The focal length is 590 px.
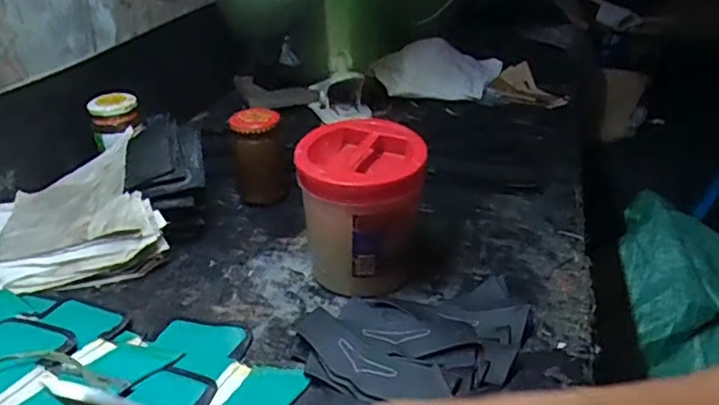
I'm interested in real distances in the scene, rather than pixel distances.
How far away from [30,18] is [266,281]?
42.5cm

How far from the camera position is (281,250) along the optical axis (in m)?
0.65

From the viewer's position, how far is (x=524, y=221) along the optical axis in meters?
0.69

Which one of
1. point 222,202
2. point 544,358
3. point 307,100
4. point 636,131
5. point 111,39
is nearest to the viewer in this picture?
point 544,358

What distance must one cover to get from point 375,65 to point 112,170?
48.4 cm

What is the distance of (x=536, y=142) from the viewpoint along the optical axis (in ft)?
2.82

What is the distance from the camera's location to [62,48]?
749mm

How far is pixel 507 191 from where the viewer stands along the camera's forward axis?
0.74 metres

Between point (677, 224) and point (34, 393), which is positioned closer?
point (34, 393)

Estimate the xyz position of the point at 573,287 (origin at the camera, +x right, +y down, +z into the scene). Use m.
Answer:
(0.211, 0.084, 0.583)

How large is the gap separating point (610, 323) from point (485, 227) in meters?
0.44

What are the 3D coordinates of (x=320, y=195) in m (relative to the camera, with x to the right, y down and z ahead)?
(-0.035, -0.006, 0.522)

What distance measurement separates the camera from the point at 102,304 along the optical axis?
0.57 metres

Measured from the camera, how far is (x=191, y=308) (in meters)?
0.57

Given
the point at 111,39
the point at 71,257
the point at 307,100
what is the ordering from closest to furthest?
the point at 71,257 < the point at 111,39 < the point at 307,100

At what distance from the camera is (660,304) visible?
38.06 inches

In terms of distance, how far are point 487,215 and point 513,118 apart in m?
0.28

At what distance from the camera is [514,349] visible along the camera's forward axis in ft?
1.62

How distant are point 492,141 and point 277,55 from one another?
484mm

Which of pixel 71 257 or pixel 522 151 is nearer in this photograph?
pixel 71 257

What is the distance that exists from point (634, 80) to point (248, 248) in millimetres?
1028

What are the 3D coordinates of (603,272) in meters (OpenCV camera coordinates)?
(0.418, 0.119, 1.014)

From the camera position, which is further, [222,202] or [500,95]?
[500,95]
